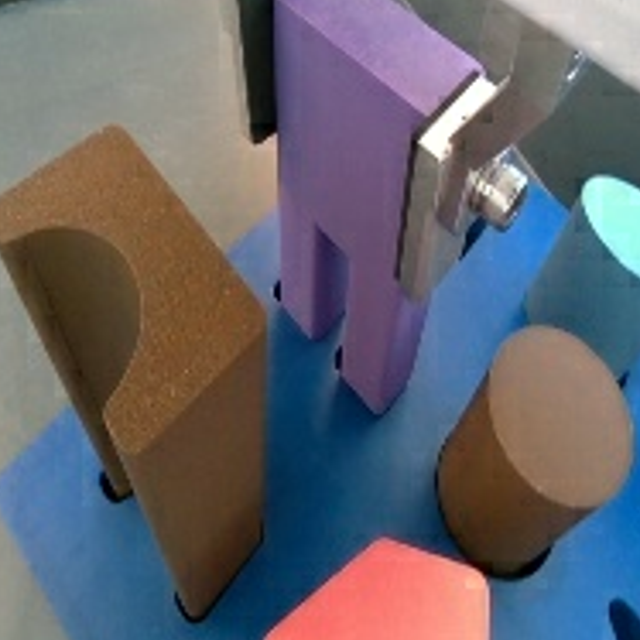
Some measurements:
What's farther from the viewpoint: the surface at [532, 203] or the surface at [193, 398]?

The surface at [532, 203]

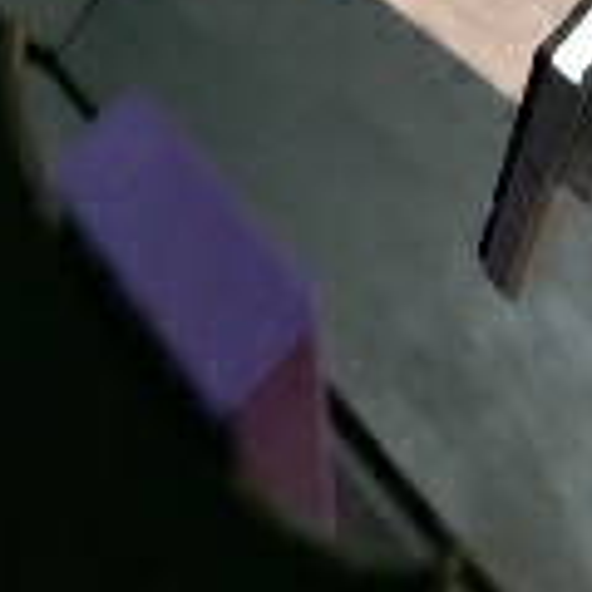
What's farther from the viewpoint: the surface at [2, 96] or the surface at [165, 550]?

The surface at [2, 96]

